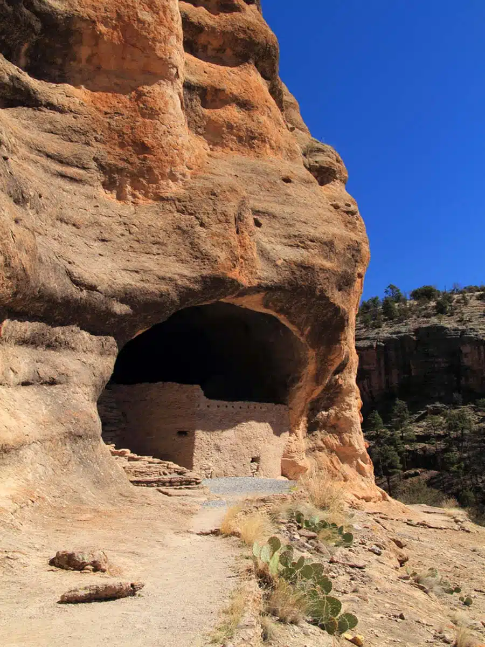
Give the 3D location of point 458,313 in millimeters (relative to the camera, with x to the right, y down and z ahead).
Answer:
(16963, -782, 51844)

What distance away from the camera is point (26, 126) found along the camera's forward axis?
1148cm

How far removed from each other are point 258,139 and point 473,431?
3126 centimetres

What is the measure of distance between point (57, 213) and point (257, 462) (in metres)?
7.32

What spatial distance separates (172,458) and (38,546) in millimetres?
7939

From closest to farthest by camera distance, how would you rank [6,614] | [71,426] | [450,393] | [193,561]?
1. [6,614]
2. [193,561]
3. [71,426]
4. [450,393]

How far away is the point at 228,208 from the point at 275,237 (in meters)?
1.72

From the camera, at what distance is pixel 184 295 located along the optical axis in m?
12.1

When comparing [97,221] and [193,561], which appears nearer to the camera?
[193,561]

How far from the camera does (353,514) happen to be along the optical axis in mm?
11211

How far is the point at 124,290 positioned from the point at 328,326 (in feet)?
19.4

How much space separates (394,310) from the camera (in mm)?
55094

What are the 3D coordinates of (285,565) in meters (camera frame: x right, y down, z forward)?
(0.39, 2.16, 5.90)

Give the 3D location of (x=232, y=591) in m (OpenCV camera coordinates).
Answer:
(-0.08, 2.04, 5.04)

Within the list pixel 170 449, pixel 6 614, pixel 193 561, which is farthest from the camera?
pixel 170 449

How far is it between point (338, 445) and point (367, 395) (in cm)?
3217

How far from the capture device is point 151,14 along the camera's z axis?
13.1 metres

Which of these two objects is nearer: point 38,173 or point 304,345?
point 38,173

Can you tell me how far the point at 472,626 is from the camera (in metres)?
7.56

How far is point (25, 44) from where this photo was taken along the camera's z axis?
12195 mm

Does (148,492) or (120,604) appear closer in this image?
(120,604)

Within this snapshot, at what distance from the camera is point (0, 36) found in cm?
1188

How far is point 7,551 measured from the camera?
18.5ft
